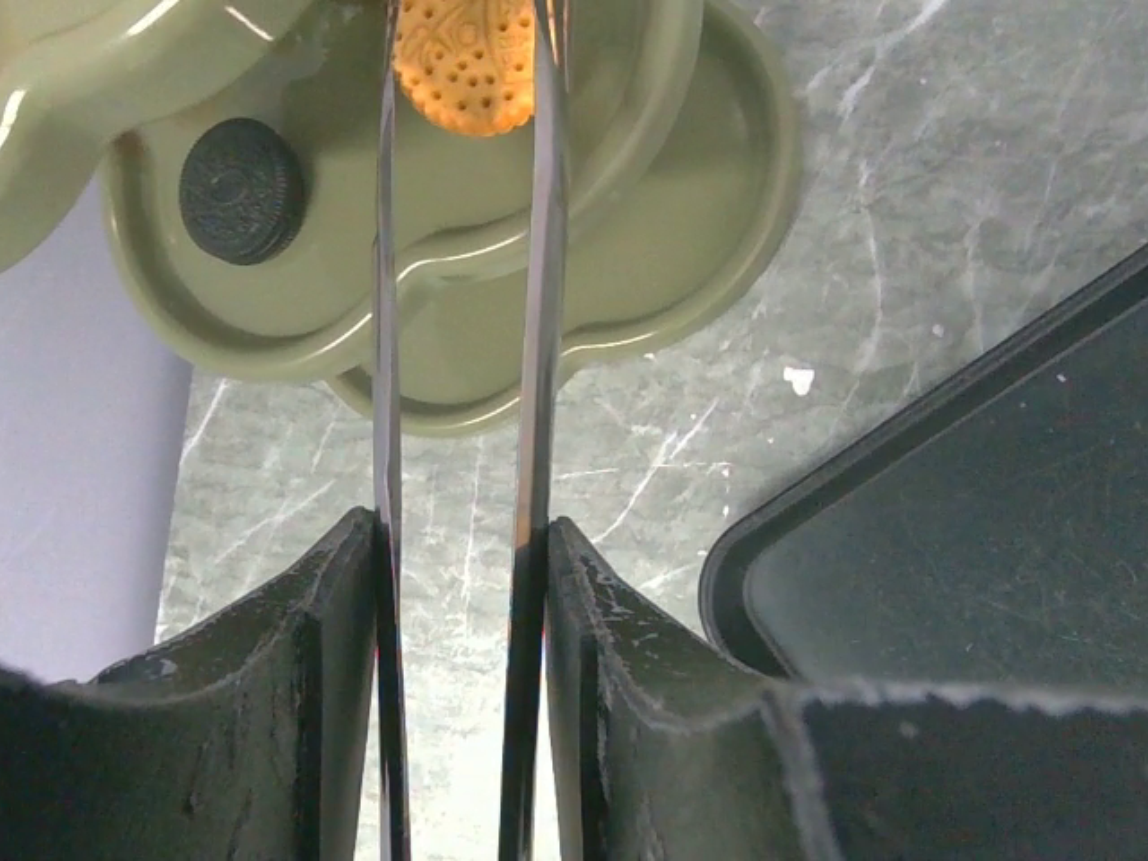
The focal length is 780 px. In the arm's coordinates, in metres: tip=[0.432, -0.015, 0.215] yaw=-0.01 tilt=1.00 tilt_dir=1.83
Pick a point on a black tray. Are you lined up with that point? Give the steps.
Black tray: pixel (1023, 542)
Going straight down, the gripper lands at: (666, 502)
Error right in the image: about 0.133 m
Error up in the image: about -0.013 m
Image right, in the arm's axes = (cos(yaw), sin(yaw)) = (cos(-0.01), sin(-0.01)) = (1.000, -0.010)
Image up, in the arm's axes = (-sin(yaw), cos(yaw)) = (0.010, 1.000)
Move = error right * image right + error up * image up = 0.133 * (1.000, -0.010) + (-0.013) * (0.010, 1.000) = (0.133, -0.014) m
Goal = tip + move = (0.432, -0.015) + (0.133, -0.014) = (0.565, -0.029) m
Length of the move = sqrt(0.133^2 + (-0.014)^2) = 0.134 m
Lined up (within 0.02 m)? 0.134 >= 0.02, so no
